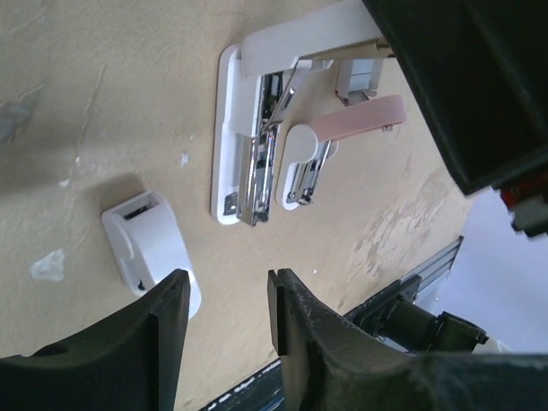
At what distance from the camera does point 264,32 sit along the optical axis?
0.181 meters

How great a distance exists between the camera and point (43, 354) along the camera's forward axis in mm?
69

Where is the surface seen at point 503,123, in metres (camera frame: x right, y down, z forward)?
(0.062, -0.022, 0.108)

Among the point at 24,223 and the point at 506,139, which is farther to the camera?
the point at 24,223

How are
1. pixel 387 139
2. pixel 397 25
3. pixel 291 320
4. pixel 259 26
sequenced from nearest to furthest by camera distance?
pixel 291 320
pixel 397 25
pixel 259 26
pixel 387 139

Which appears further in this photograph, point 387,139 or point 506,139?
point 387,139

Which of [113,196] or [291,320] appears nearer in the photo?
[291,320]

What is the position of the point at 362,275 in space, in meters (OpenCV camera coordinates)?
(0.109, 0.087, 0.483)

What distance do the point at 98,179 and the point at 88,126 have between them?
0.085 feet

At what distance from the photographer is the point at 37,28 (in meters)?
0.136

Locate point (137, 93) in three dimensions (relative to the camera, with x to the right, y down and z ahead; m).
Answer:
(-0.063, -0.051, 0.175)

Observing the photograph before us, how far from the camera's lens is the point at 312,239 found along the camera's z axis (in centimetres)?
35.1

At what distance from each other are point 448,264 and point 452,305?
9.8cm

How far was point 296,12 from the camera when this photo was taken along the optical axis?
229 mm

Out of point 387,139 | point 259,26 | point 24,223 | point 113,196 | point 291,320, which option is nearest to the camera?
point 291,320

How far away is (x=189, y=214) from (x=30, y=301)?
9.3 centimetres

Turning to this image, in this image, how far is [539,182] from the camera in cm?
11.3

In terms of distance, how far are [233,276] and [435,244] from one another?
0.507 m

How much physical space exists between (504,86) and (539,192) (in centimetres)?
3.1

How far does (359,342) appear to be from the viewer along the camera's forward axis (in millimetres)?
81

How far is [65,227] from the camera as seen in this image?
0.173 meters

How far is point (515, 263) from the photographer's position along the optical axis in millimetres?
735

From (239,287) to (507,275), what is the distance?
653 millimetres
